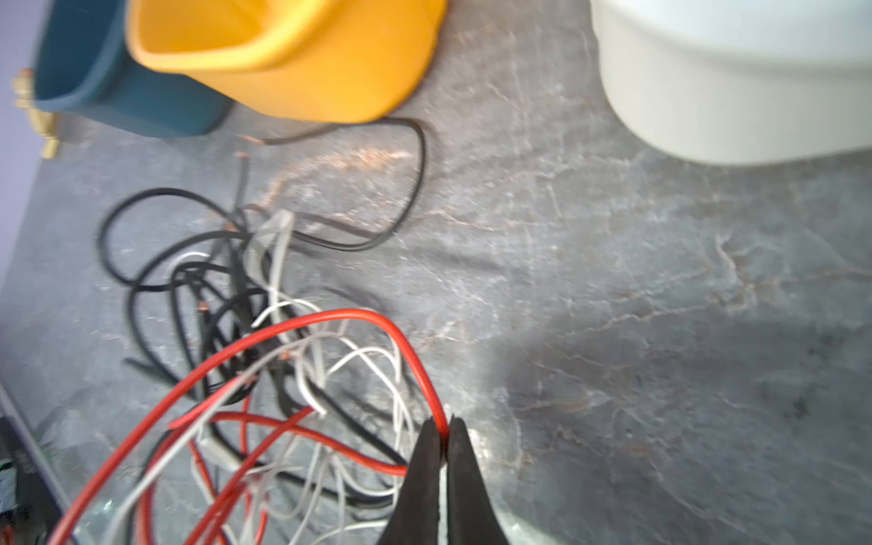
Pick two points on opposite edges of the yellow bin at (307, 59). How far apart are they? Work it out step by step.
Actual size ≈ 13.7 cm
Edges: (138, 61), (428, 61)
Size in pixels = 428 − 138 = 290 px
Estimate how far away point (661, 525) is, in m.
0.09
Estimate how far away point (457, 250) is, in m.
0.13
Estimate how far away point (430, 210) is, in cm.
14.3
